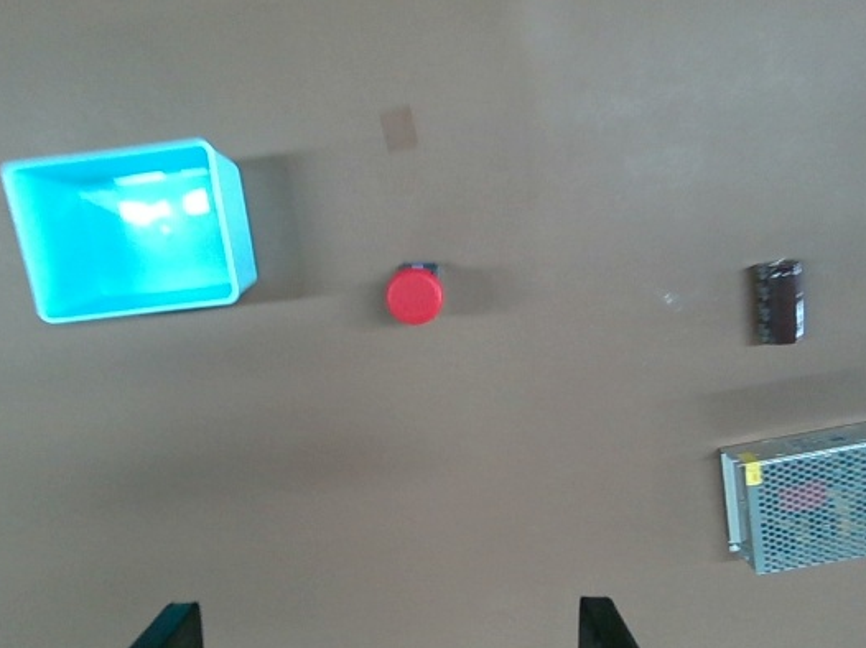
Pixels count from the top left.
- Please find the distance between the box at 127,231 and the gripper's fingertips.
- 445 mm
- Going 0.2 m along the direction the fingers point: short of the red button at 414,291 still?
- Yes
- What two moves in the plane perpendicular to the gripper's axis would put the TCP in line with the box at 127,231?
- 233 mm left, 145 mm up
